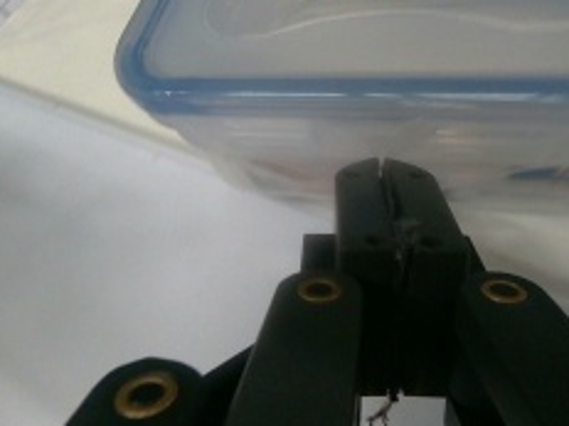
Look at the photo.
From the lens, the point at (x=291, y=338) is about 6.2 centimeters away.
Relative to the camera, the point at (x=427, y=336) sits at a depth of 7.5 centimeters.
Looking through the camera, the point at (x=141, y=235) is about 18.0 centimeters away.
